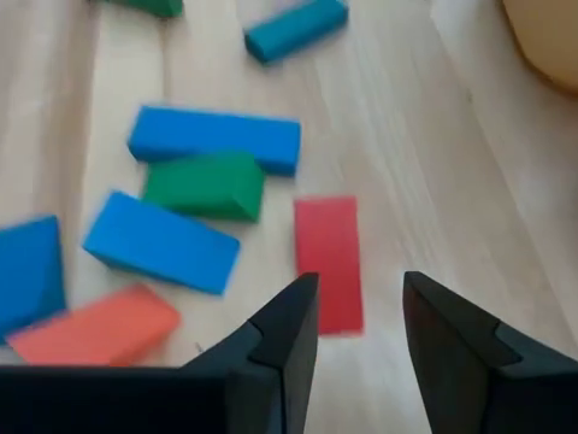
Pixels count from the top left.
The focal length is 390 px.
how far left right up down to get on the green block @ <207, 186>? 2.7 inches to the left; 0.1 inches up
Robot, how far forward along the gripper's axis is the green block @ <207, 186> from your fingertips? About 3.6 inches
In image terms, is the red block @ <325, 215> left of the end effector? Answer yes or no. Yes
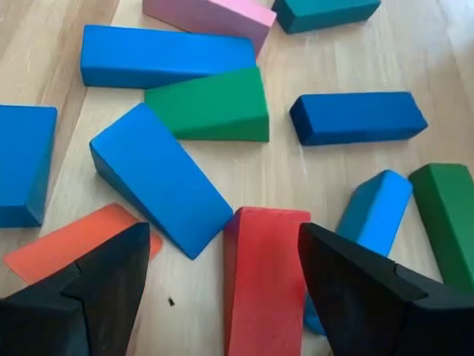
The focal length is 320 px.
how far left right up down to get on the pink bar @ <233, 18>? 0.4 inches to the right; 3.0 inches up
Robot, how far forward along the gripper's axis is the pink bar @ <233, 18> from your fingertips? About 3.7 inches
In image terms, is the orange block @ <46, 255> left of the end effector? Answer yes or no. Yes
